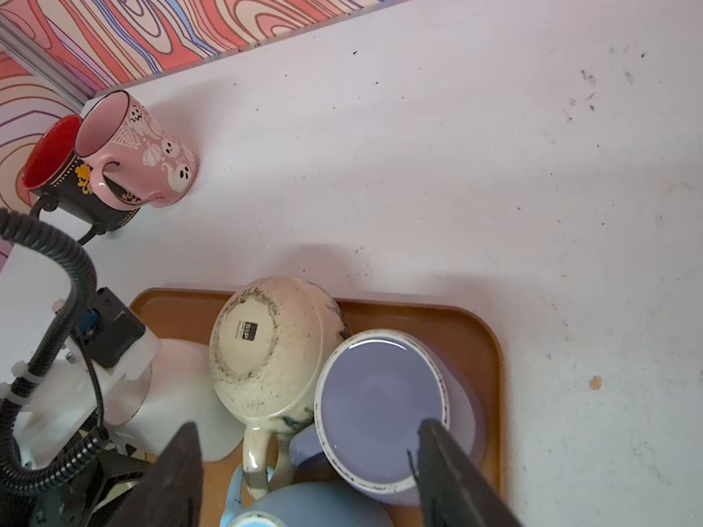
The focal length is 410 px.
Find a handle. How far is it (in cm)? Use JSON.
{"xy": [99, 185], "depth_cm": 43.3}
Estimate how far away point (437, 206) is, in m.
0.35
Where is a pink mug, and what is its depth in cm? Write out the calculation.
Pixel: (132, 152)
Edge pixels: (97, 195), (161, 126)
Size in pixels = √((161 − 97)² + (195 − 126)²) = 94 px
True size ≈ 10.2 cm
Distance = focal length × true size / size in pixels = 410 × 10.2 / 94 = 44.5 cm
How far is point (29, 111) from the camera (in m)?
0.78
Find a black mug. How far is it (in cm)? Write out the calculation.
Pixel: (66, 173)
Edge pixels: (39, 141), (99, 234)
Size in pixels = √((99 − 39)² + (234 − 141)²) = 111 px
True size ≈ 14.2 cm
Distance = focal length × true size / size in pixels = 410 × 14.2 / 111 = 52.5 cm
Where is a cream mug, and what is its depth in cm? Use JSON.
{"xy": [278, 330], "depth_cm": 27.0}
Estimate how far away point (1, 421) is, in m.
0.22
